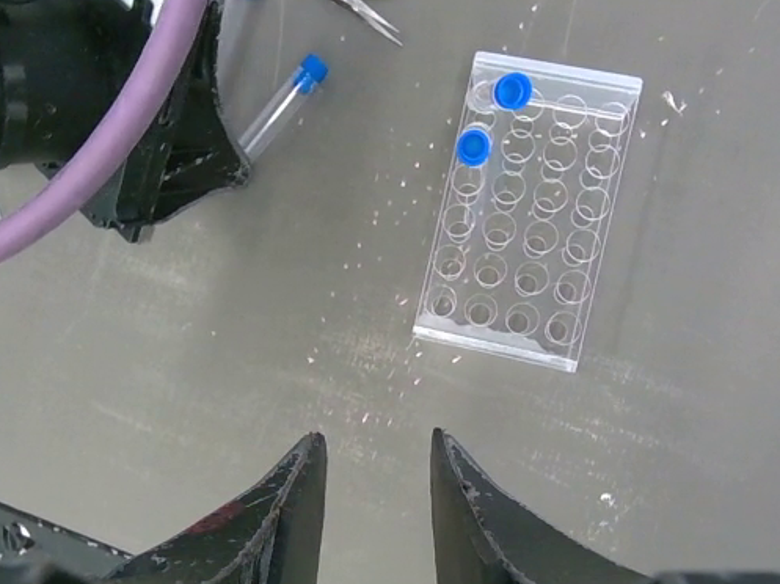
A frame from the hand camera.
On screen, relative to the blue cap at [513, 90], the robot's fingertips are lower.
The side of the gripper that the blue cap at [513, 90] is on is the right.
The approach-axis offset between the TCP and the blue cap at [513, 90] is 14.6 cm.
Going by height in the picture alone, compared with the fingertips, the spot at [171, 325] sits higher.
